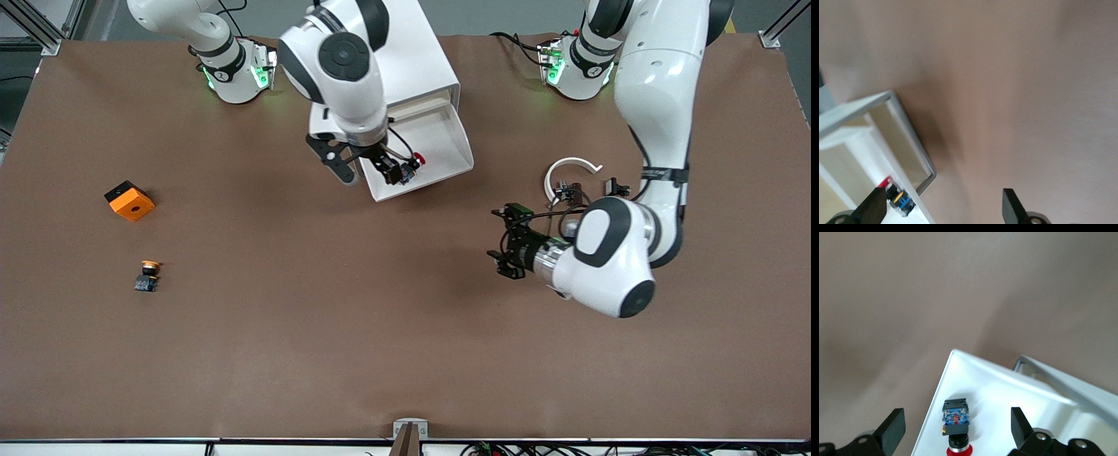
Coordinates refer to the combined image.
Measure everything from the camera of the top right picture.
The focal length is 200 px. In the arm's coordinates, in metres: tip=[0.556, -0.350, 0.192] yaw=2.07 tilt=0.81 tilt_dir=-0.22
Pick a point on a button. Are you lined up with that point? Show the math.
Button: at (896, 197)
Going straight down, the gripper lands at: (1024, 99)
Error right in the image ≈ -0.147 m
Error up in the image ≈ -0.177 m
Image right, in the arm's axes = (cos(yaw), sin(yaw)) = (cos(2.07), sin(2.07)) = (-0.479, 0.878)
Image up, in the arm's axes = (-sin(yaw), cos(yaw)) = (-0.878, -0.479)
Move = error right * image right + error up * image up = -0.147 * (-0.479, 0.878) + (-0.177) * (-0.878, -0.479) = (0.226, -0.044) m
New position = tip + move = (0.556, -0.350) + (0.226, -0.044) = (0.782, -0.394) m
Distance to move = sqrt(0.226^2 + (-0.044)^2) = 0.230 m
Lined up (within 0.02 m)? 0.230 >= 0.02, so no
